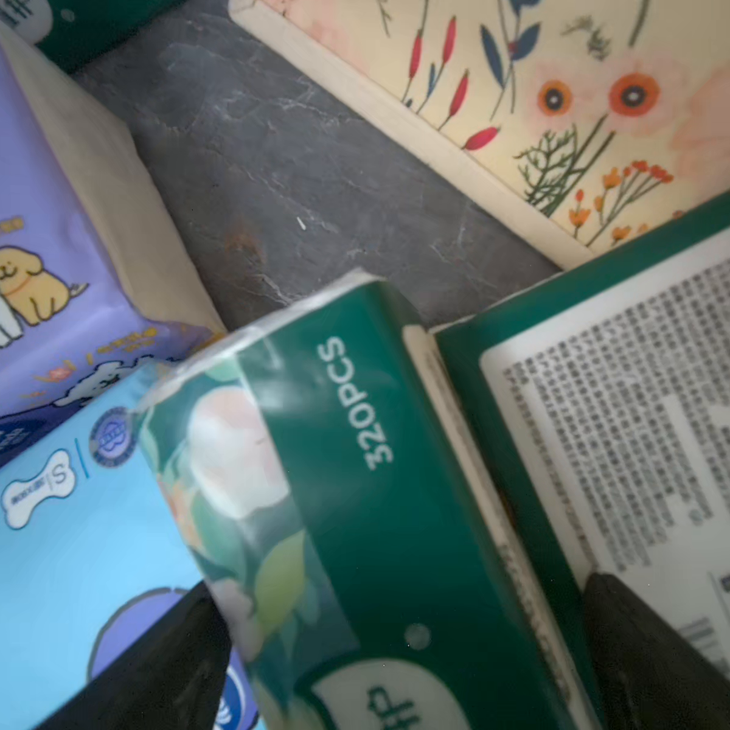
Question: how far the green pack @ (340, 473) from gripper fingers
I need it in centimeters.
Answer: 4.3 cm

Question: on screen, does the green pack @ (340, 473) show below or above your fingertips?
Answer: above

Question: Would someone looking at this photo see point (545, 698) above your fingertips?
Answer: no

